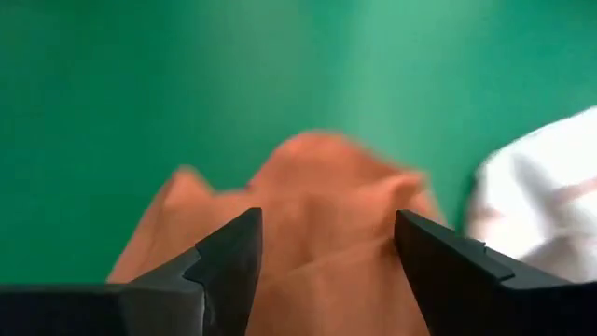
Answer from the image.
<question>how far sideways is the orange towel at (317, 210) from the tool tip
Answer in cm. Positive means right.</question>
<answer>-0.5</answer>
<question>vertical gripper-frame offset to the orange towel at (317, 210) in cm? Count down as positive.</question>
<answer>-0.1</answer>
<question>What's the approach-axis offset to the orange towel at (317, 210) from the fingertips in cm?</question>
<answer>0.6</answer>
